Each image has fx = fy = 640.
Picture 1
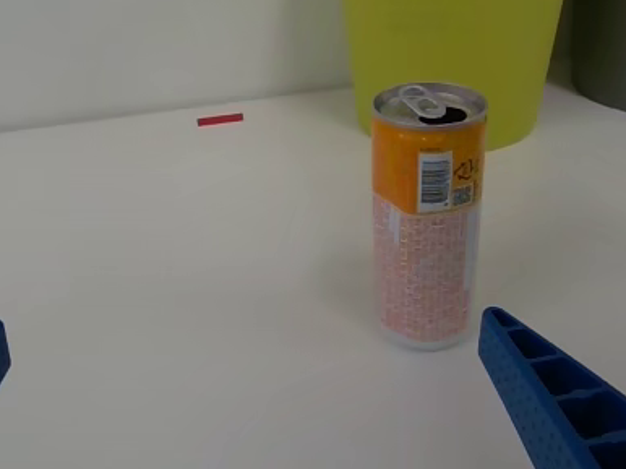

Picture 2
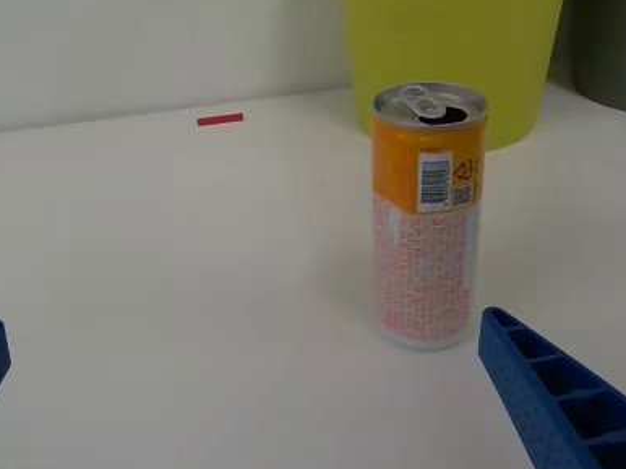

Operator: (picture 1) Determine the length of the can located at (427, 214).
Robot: About 135 millimeters
